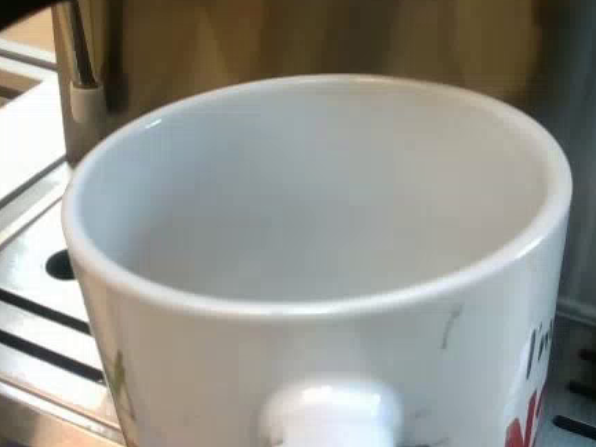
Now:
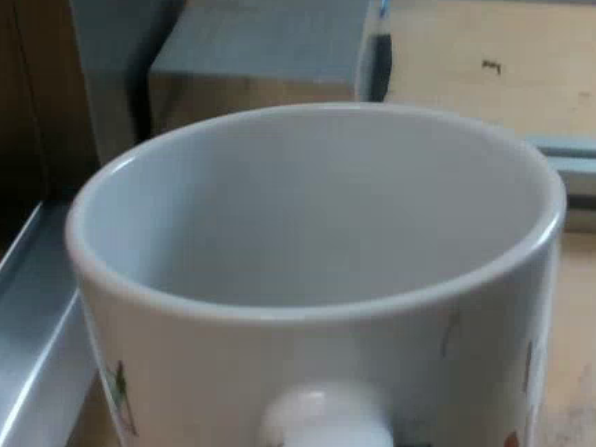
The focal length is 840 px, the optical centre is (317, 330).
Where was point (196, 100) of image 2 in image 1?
out of view
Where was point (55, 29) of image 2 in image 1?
out of view
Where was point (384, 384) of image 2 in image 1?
moved
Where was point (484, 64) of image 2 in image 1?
out of view
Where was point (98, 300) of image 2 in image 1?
moved
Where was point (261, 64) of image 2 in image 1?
out of view
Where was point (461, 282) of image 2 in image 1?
moved
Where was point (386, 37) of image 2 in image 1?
out of view
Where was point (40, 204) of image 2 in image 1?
out of view
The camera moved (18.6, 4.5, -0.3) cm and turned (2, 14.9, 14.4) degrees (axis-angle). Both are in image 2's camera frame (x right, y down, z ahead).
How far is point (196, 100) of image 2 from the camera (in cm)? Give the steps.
In image 1: out of view, so can't triangulate
Estimated depth ≈ 31.3 cm
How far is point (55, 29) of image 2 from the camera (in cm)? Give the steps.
In image 1: out of view, so can't triangulate
Estimated depth ≈ 26.1 cm
